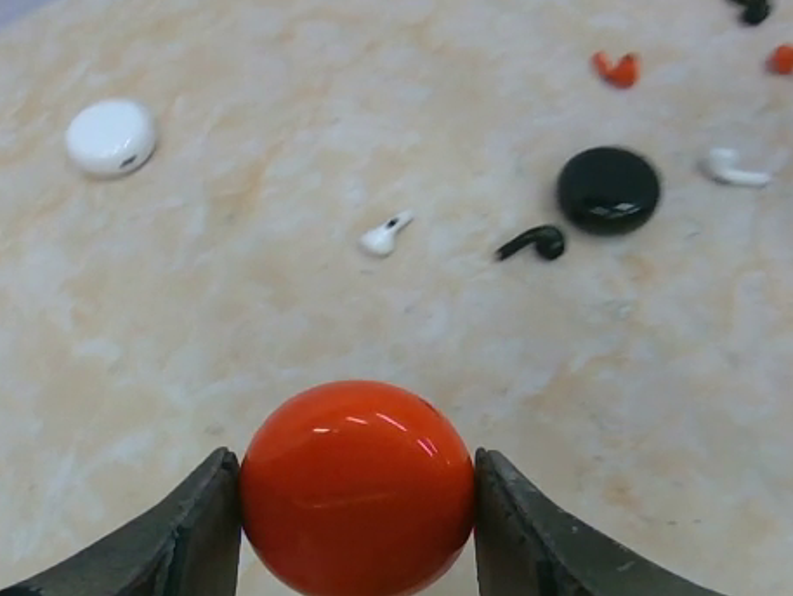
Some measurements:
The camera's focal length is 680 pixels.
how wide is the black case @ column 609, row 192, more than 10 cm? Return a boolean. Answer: False
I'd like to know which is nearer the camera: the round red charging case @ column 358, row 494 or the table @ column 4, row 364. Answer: round red charging case
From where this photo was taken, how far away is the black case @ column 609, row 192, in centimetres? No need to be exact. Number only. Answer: 32
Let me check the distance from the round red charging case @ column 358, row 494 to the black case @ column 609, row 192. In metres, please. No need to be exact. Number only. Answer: 0.25
